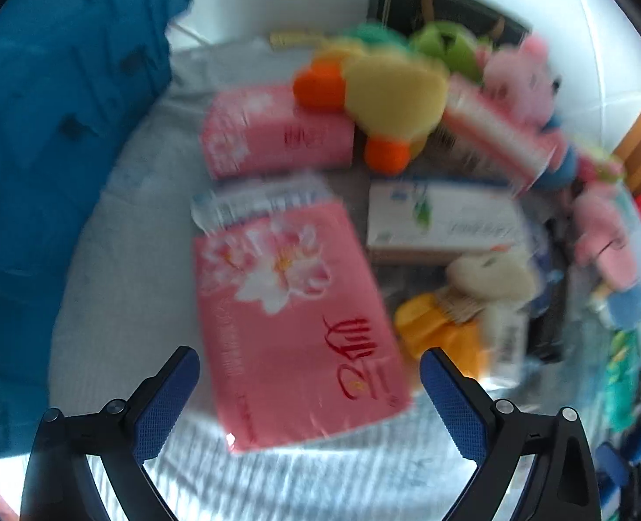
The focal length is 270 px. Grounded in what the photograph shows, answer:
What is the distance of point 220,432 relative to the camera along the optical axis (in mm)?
134

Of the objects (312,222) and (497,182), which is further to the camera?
(497,182)

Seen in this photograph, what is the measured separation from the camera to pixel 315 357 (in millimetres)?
110

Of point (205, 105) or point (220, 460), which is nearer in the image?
point (220, 460)

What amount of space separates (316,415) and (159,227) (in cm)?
18.5

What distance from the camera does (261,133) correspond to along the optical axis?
17.4 cm

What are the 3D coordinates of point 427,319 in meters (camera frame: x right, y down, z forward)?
(0.060, 0.032, 0.139)

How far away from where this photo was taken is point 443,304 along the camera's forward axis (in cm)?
14.0

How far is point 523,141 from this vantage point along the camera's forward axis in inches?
6.12

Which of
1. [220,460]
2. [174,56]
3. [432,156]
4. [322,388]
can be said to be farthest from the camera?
[174,56]

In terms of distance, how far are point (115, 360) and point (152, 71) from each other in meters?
0.322

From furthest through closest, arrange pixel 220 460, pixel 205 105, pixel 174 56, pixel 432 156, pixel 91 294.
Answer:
pixel 174 56
pixel 205 105
pixel 432 156
pixel 91 294
pixel 220 460

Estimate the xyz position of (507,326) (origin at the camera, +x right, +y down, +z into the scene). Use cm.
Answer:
(12.3, 4.2, 14.3)

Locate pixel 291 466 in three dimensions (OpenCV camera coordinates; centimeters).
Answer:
(-1.7, 12.5, 12.8)

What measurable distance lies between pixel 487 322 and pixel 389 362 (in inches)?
2.48

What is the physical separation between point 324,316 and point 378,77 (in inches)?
5.77

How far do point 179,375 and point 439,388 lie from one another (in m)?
0.099

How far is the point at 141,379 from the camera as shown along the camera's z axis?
0.466 feet

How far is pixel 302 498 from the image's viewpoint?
0.118m

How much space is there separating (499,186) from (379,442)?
0.691 ft

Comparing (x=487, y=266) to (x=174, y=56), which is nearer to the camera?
(x=487, y=266)

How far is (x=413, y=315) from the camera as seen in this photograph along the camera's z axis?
145 mm

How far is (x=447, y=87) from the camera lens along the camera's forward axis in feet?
0.451
